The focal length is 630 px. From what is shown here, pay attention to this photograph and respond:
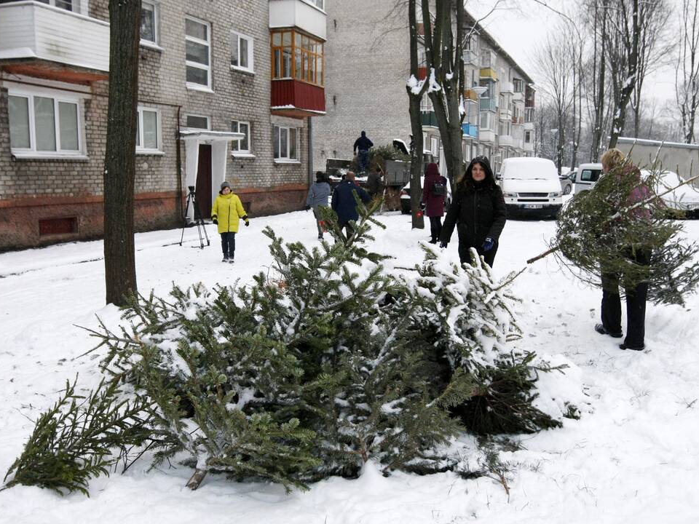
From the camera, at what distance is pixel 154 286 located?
29.8 ft

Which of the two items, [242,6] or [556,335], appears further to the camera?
[242,6]

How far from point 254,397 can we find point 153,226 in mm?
13713

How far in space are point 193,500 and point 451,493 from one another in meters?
1.41

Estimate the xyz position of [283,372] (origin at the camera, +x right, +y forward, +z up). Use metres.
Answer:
(-0.37, 3.61, -0.63)

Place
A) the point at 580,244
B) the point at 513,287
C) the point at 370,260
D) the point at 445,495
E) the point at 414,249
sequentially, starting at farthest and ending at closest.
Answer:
the point at 414,249 → the point at 513,287 → the point at 580,244 → the point at 370,260 → the point at 445,495

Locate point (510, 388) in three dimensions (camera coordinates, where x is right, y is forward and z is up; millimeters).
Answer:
(1151, 4510, -901)

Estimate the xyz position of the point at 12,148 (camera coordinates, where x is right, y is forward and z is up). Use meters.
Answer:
(-6.73, 12.80, 2.26)

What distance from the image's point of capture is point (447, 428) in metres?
3.73

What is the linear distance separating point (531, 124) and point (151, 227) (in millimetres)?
63645

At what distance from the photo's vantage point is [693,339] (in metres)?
5.95

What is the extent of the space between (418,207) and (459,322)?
37.4 ft

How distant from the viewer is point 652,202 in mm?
5157

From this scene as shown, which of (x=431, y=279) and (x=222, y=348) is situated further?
(x=431, y=279)

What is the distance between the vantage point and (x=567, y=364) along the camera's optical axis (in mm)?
4735

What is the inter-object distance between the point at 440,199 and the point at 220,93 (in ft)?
29.7

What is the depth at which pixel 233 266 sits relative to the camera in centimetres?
1088

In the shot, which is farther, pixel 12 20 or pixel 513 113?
pixel 513 113

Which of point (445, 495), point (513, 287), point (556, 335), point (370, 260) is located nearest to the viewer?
point (445, 495)

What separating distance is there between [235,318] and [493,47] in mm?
48662

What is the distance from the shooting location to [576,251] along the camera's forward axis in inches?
206

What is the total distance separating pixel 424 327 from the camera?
4444 millimetres

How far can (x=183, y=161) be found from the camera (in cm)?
1746
